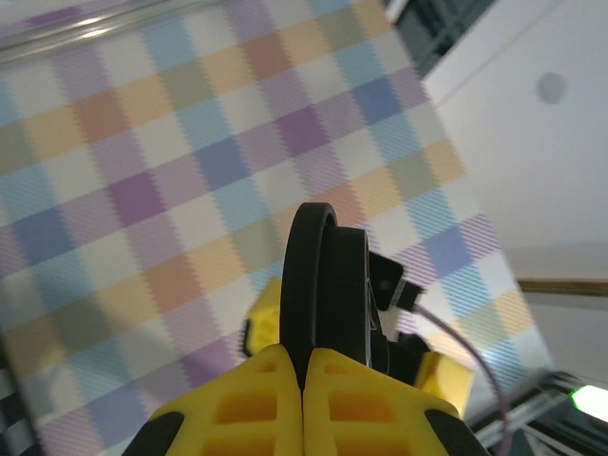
The Euclidean distance from the lid located at [328, 286] to the spot at [374, 126] measures 29 inches.
Between the spot at [533, 132] and the lid located at [328, 286], the lens is nearest to the lid located at [328, 286].
The vector from the spot at [532, 180] to the spot at [162, 218] has a length of 78 inches.
In this image, the spot at [607, 149] is behind the spot at [306, 148] by roughly 30 inches.
In terms of distance to the camera, between the spot at [374, 126] and the spot at [48, 332] the larger belongs to the spot at [374, 126].
